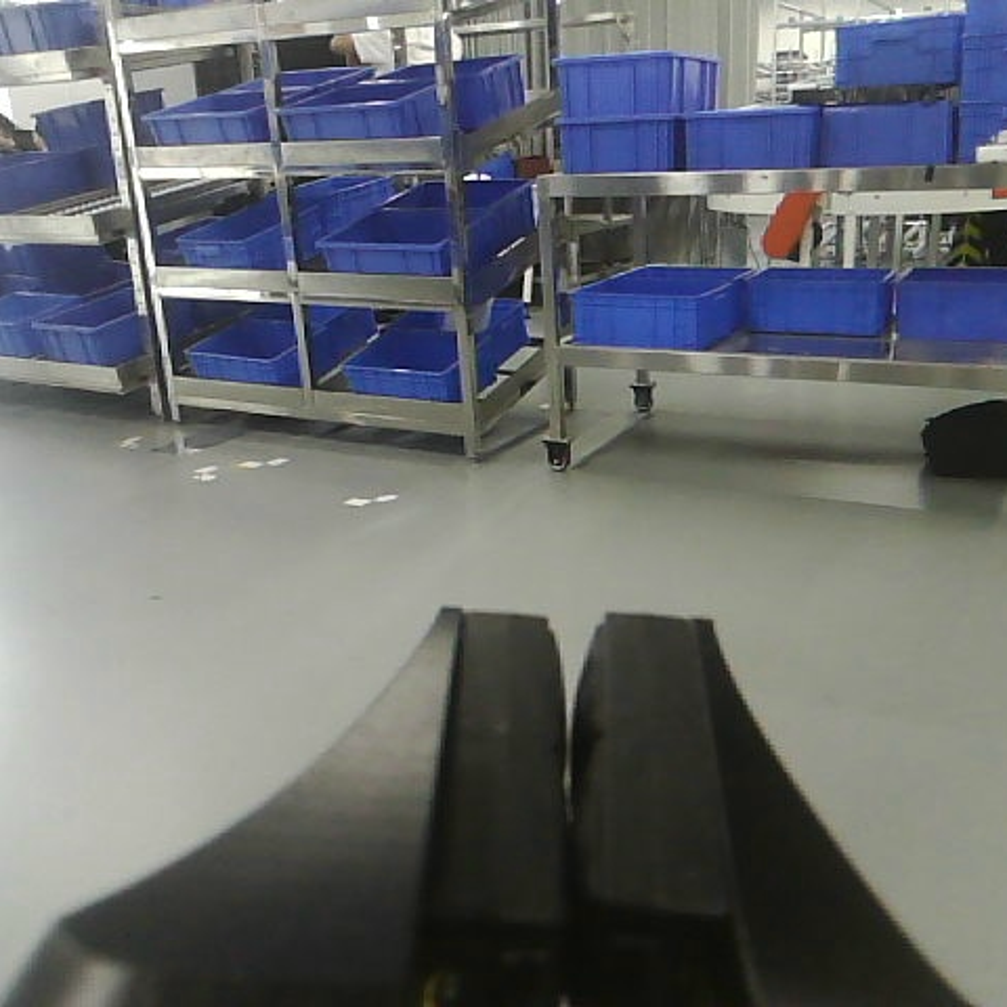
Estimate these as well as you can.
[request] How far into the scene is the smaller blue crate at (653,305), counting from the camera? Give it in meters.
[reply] 2.816 m
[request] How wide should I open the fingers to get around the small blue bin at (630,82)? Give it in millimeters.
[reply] 146 mm
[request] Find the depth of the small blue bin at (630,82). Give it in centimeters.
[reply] 264.9 cm
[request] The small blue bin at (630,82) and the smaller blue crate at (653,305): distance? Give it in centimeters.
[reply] 56.9 cm
